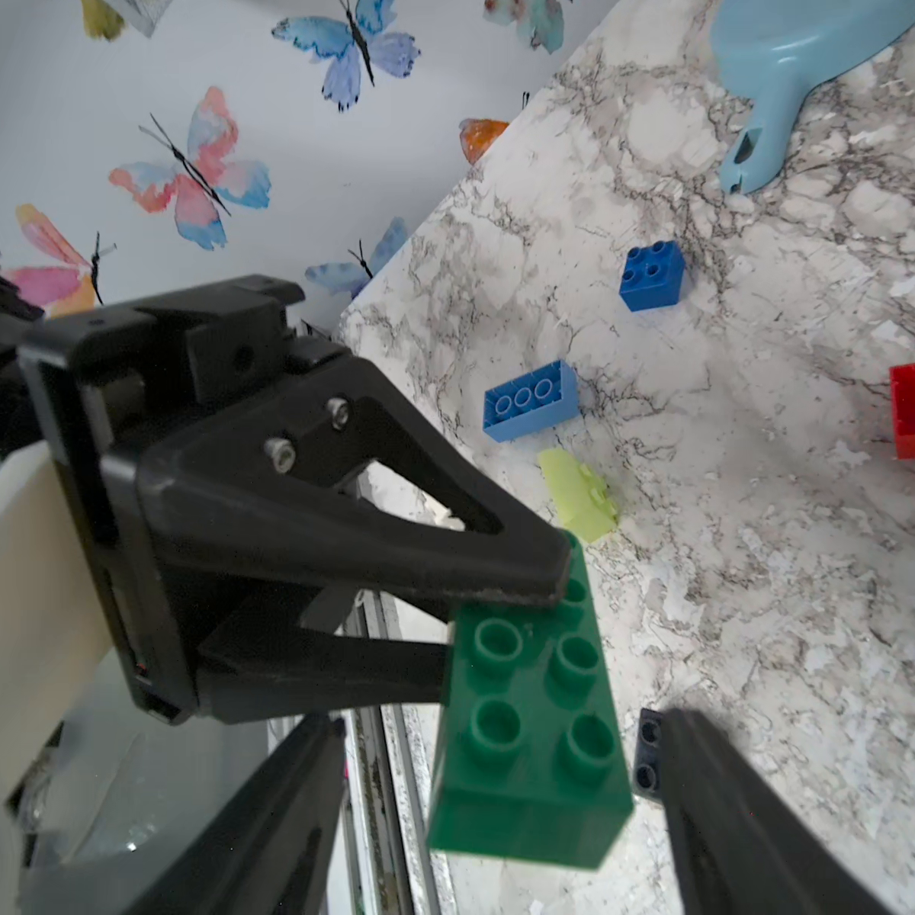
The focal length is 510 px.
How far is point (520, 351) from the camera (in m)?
0.394
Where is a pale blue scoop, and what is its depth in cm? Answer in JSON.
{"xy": [786, 46], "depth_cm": 30.7}
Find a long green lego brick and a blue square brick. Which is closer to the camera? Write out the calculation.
Long green lego brick: at (532, 792), depth ~ 8.0 cm
Blue square brick: at (654, 264), depth ~ 31.1 cm
Comparison: 8.0 < 31.1
Closer to the camera: long green lego brick
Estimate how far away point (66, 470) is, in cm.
9.5
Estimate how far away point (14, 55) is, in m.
0.443
